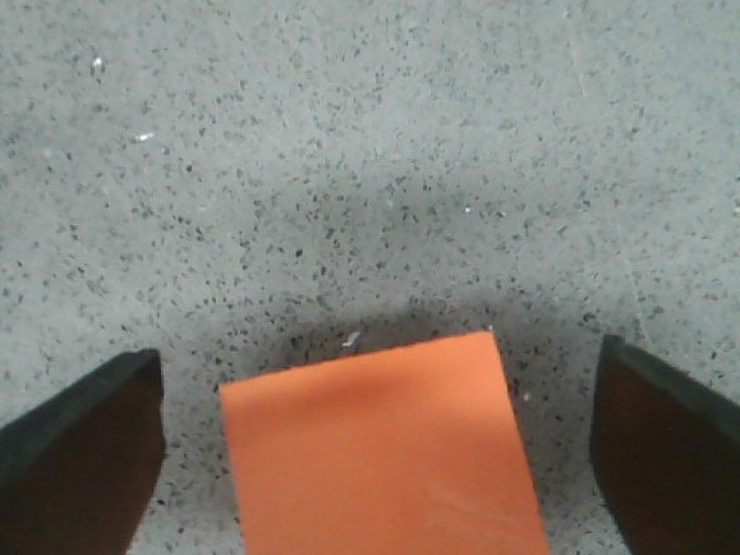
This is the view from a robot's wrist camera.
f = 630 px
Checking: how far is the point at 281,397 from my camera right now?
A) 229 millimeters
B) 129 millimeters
B
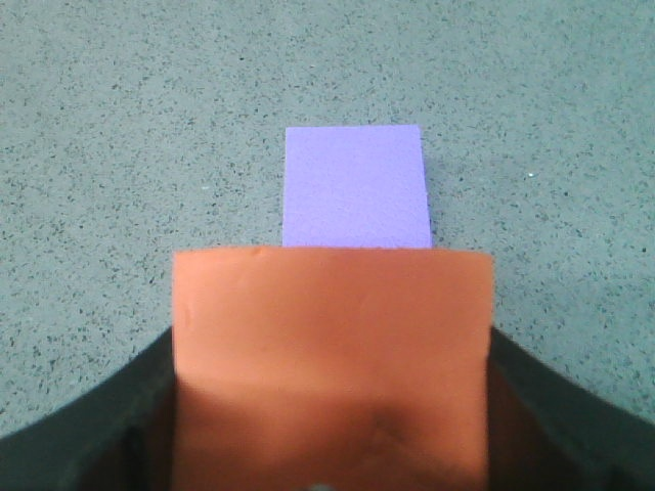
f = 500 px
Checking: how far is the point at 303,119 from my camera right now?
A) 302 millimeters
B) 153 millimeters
A
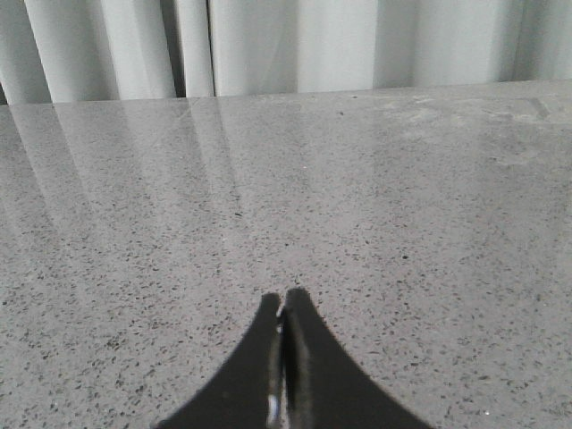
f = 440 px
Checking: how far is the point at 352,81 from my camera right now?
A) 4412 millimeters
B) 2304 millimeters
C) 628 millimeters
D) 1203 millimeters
C
